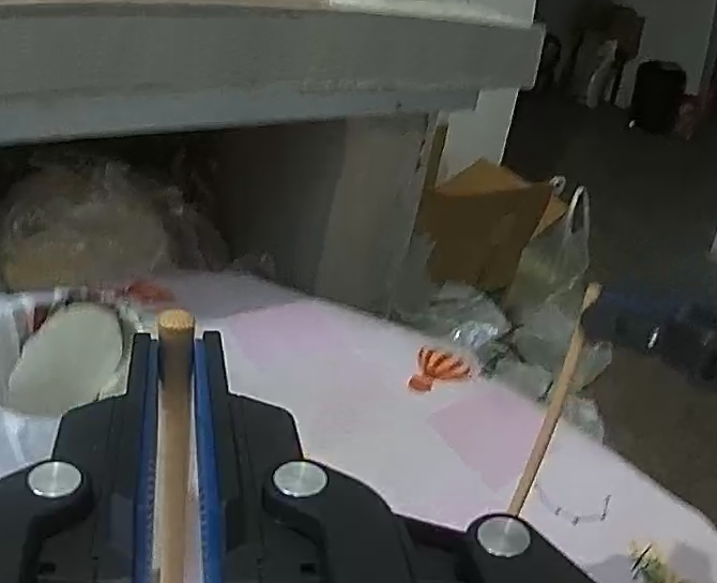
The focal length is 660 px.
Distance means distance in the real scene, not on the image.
From the spot at (418, 294), how far is the spot at (597, 32)? No need to be exact.
=> around 4.1 metres
depth of the spot at (666, 146)
No need to be exact.
=> around 4.0 metres
Depth of the spot at (418, 294) from the viewer? No need to be exact.
=> around 0.9 metres
Could you work out the distance between the spot at (269, 42) and the spot at (666, 146)? No need to be exact.
=> around 4.2 metres
please estimate depth for the spot at (584, 393)
No need to be exact.
=> around 1.5 metres
Guess how far the spot at (202, 281) is from the lens. No need to be exact.
=> around 0.7 metres
